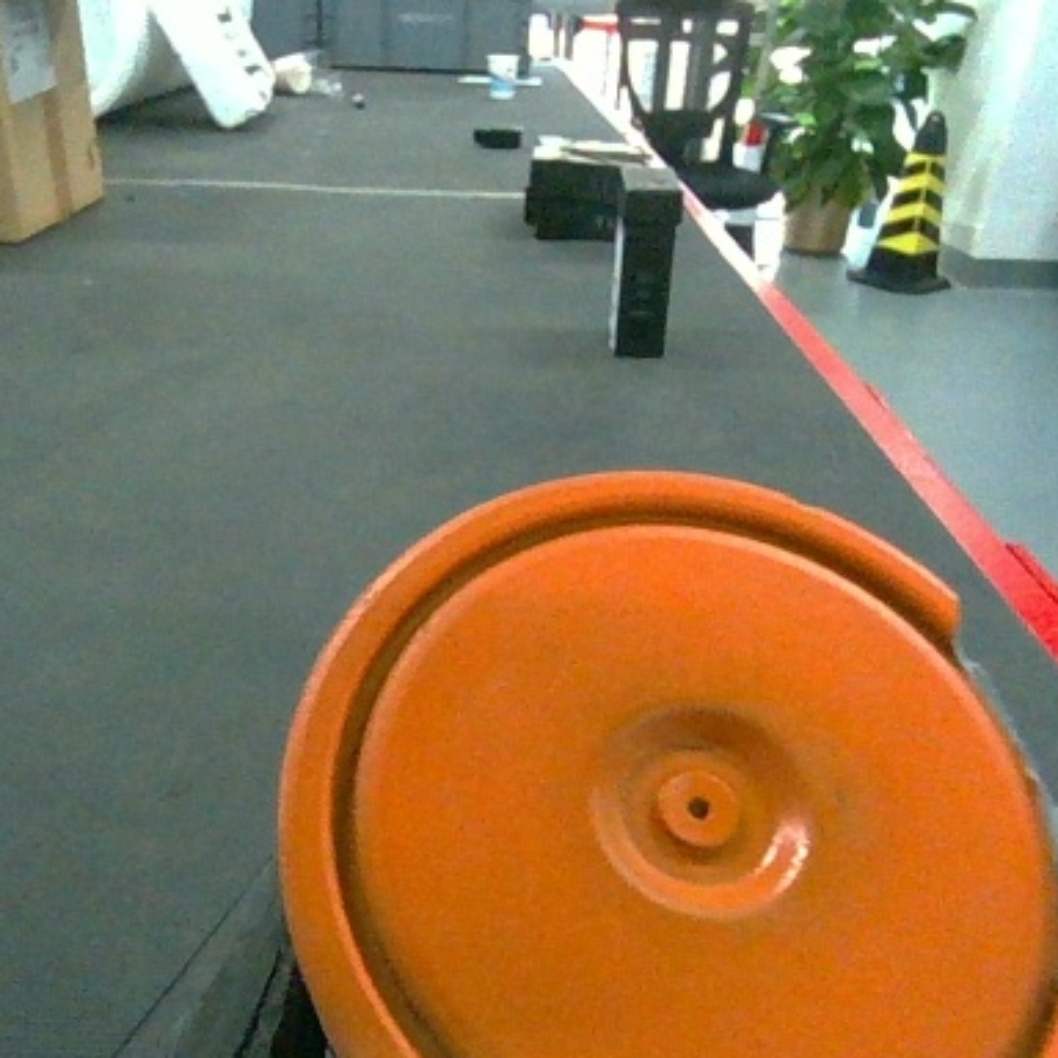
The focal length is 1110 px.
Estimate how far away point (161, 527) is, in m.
0.63
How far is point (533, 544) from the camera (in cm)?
6.9
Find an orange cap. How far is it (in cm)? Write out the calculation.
Position in the image: (673, 885)
Edges: (305, 974), (1038, 793)
Span in the image = √((1038 - 305)² + (974 - 793)²) = 755 px
Real span ≈ 4.5 cm
Distance from the camera = focal length · real span / span in the image = 1110 · 4.5 / 755 = 6.6 cm
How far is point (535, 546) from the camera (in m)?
0.07
